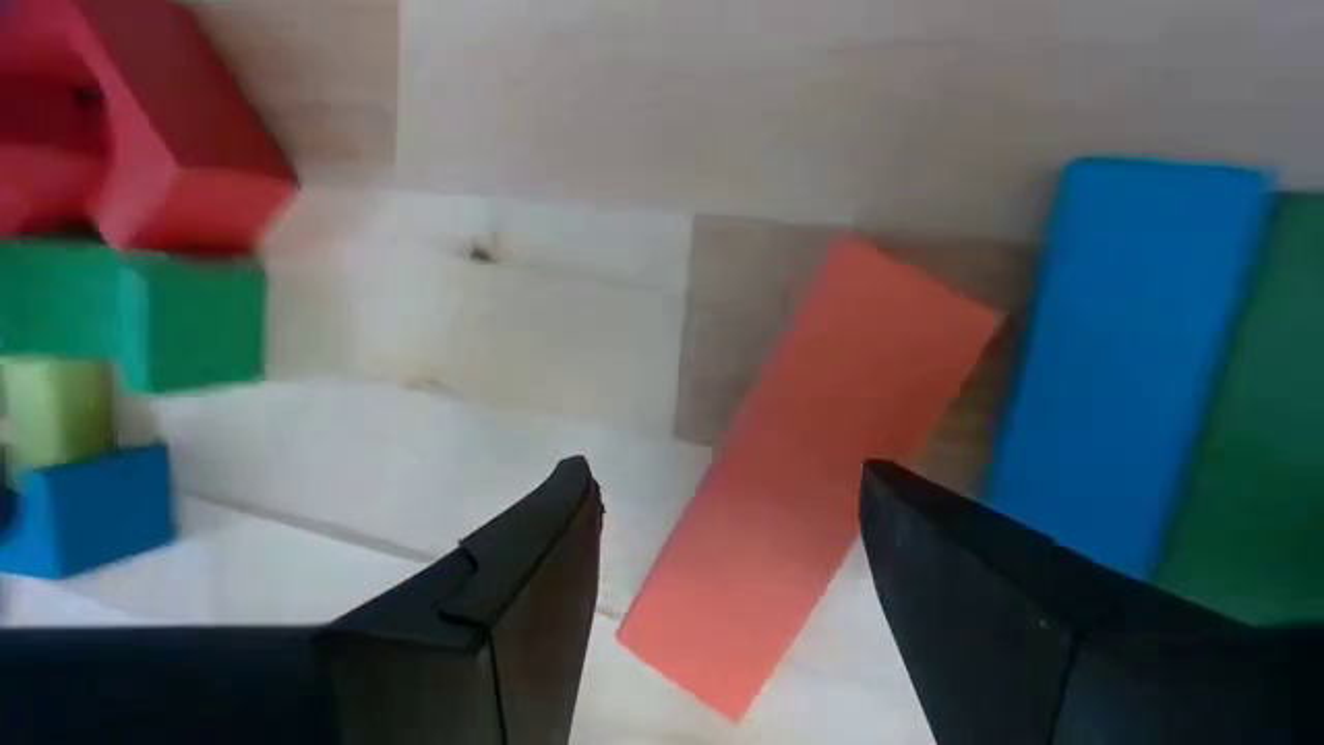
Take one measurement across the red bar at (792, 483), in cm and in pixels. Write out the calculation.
Actual size ≈ 8.9 cm
Opposite edges: (671, 679), (924, 273)
Size in pixels = √((924 - 671)² + (679 - 273)²) = 478 px
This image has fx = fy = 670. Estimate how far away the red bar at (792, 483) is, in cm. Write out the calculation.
Depth = focal length · actual size / size in pixels = 670 · 8.9 / 478 = 12.5 cm
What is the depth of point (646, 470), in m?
0.144
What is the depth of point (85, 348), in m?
0.167
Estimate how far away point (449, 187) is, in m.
0.151
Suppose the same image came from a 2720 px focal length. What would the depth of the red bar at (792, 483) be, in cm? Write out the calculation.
Depth = focal length · actual size / size in pixels = 2720 · 8.9 / 478 = 50.6 cm
